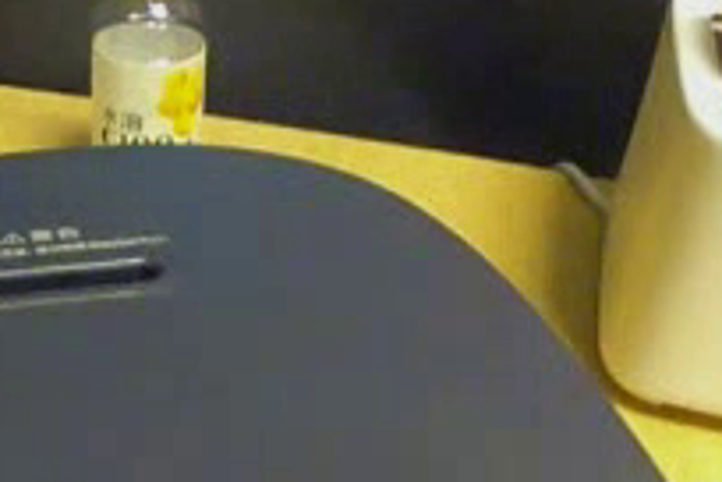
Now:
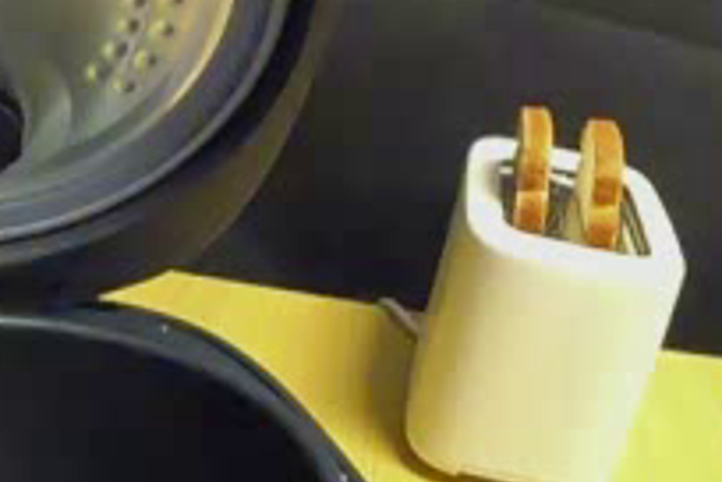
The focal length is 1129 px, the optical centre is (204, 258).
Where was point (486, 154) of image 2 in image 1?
[694, 6]
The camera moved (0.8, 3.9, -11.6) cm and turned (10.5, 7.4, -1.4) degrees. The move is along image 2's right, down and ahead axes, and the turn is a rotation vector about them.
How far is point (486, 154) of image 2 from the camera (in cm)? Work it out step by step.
In image 1: (694, 6)
Lens distortion: too large to triangulate
Depth ≈ 71.6 cm
